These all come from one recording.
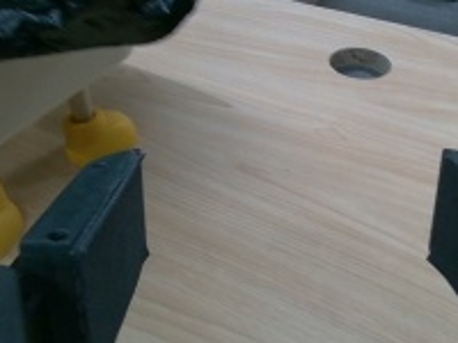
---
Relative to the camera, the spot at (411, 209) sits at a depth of 28.0 centimeters.
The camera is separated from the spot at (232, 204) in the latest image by 28.5 centimeters.
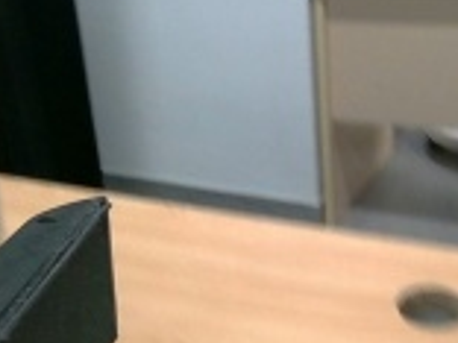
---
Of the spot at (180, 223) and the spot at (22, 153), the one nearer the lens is the spot at (180, 223).
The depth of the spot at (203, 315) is 45.6 centimeters.
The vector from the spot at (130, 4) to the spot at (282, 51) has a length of 47.4 centimeters.
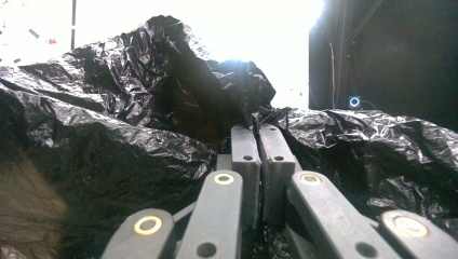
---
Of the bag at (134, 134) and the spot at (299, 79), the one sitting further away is the spot at (299, 79).
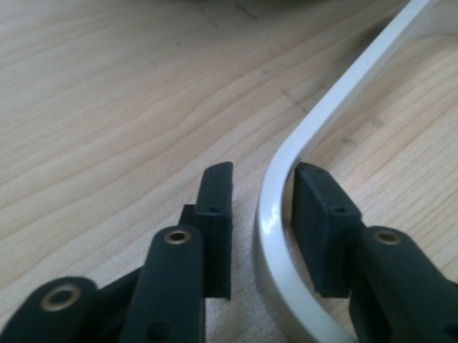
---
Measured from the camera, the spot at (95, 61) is 16.7 centimeters away.
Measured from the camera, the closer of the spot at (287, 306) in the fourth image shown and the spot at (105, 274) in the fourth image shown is the spot at (287, 306) in the fourth image shown.
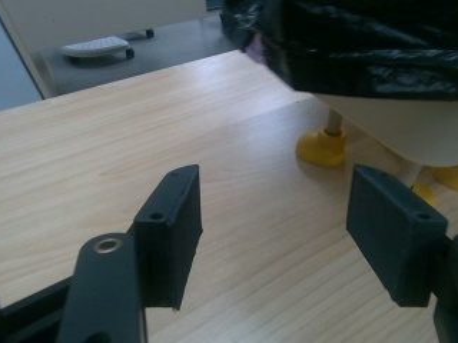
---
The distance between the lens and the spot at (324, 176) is 27.7 centimeters.
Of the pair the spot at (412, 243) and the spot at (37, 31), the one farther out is the spot at (37, 31).
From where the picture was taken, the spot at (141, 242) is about 7.4 centimeters away.
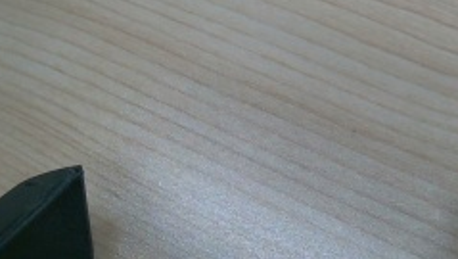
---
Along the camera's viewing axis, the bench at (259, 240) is 9.9 centimeters out.
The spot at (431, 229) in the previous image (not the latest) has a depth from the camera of 6.8 centimeters.
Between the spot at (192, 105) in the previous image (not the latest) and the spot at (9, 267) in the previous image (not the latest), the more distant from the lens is the spot at (192, 105) in the previous image (not the latest).
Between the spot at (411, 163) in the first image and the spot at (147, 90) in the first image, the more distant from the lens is the spot at (147, 90) in the first image.
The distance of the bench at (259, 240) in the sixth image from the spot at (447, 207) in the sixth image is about 4.8 centimeters.
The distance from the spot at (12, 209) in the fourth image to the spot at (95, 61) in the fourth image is 8.7 centimeters.
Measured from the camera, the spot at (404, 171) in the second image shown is 201.3 centimeters away.
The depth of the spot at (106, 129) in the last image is 11.8 centimeters.
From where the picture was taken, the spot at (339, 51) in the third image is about 150.7 centimeters away.
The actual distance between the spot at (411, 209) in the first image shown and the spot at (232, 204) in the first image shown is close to 10.1 centimeters.
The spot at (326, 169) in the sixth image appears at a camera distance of 10.7 centimeters.
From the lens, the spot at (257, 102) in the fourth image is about 14.5 centimeters away.
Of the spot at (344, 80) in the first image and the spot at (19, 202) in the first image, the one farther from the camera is the spot at (344, 80) in the first image.
